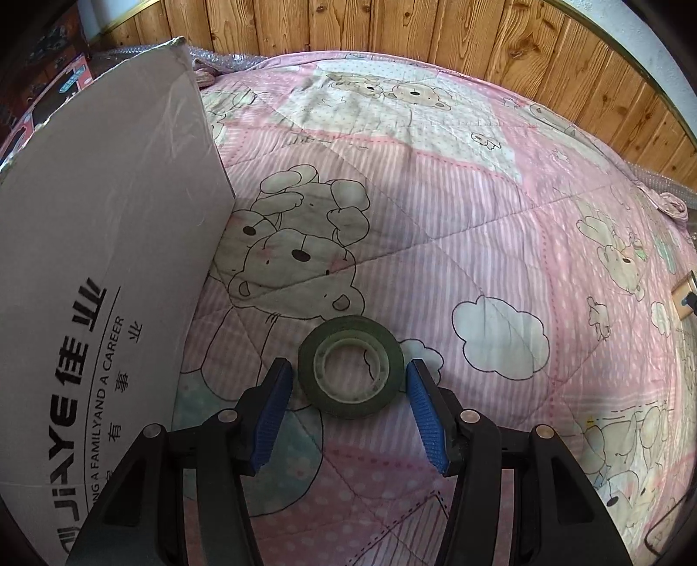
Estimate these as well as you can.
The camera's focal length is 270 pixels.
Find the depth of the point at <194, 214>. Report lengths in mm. 115 mm.
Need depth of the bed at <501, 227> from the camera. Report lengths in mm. 164 mm.
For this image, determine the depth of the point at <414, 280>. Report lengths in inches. 5.7 in.
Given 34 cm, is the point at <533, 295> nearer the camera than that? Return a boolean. True
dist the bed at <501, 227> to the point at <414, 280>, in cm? 8.6 cm.
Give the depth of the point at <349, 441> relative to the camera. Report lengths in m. 0.109 m.
